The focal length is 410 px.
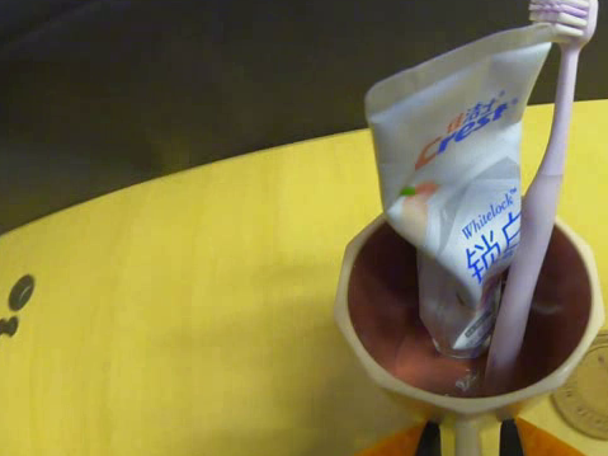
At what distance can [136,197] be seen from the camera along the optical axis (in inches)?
18.16

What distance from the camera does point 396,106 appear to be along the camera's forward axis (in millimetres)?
76

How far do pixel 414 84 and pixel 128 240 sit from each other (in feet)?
1.30

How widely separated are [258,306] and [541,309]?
0.23m

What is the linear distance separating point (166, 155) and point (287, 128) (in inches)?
5.28

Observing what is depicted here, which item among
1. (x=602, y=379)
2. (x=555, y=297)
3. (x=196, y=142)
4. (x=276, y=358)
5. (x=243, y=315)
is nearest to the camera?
(x=555, y=297)

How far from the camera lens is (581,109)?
1.347 feet

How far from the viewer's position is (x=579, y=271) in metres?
0.09

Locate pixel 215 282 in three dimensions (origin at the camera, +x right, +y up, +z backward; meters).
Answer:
(-0.077, -0.049, -0.338)

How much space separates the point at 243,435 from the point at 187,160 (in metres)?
0.31

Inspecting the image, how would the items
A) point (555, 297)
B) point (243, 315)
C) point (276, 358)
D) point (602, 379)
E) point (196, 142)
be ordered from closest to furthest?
point (555, 297), point (602, 379), point (276, 358), point (243, 315), point (196, 142)

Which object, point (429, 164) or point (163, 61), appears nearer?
point (429, 164)

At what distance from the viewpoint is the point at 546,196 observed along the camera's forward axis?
0.09 m

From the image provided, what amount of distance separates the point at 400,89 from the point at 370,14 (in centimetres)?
28.6

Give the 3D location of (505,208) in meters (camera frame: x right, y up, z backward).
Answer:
(0.050, 0.006, -0.093)

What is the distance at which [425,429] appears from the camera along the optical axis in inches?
4.85

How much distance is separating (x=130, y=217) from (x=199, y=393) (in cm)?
25.0

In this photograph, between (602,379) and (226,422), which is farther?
(226,422)

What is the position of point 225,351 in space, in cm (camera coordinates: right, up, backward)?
(-6.4, -9.8, -28.8)

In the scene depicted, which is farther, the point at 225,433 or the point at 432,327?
the point at 225,433

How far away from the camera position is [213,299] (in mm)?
325

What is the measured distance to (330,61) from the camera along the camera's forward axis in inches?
13.47

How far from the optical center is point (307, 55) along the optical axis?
335 millimetres
